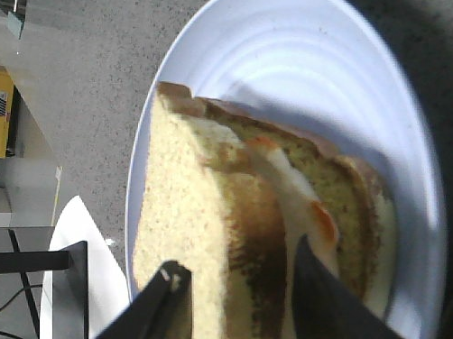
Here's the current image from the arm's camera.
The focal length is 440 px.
sideways and vertical correction to aim the gripper at the bread at (217, 215)? 0.7 cm left, 1.9 cm up
What's the remaining forward stroke to the bread at (217, 215)? 0.6 cm
